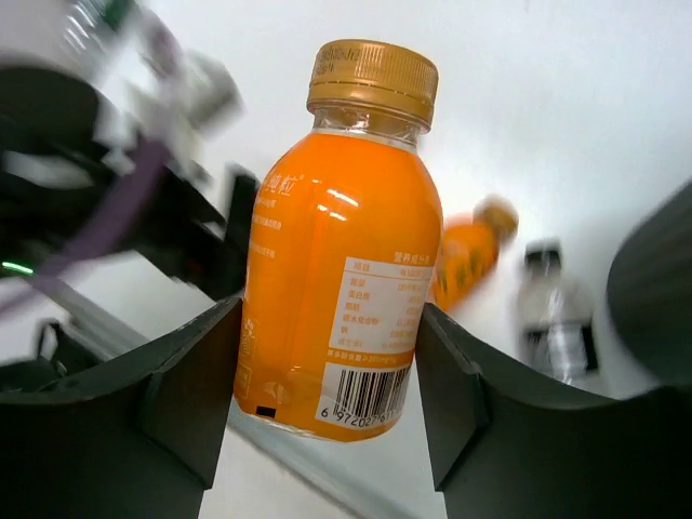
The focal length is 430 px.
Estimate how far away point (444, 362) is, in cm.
10.1
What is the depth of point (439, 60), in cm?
45.4
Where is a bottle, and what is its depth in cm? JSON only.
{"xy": [347, 216], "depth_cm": 10.4}
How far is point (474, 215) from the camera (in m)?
0.419
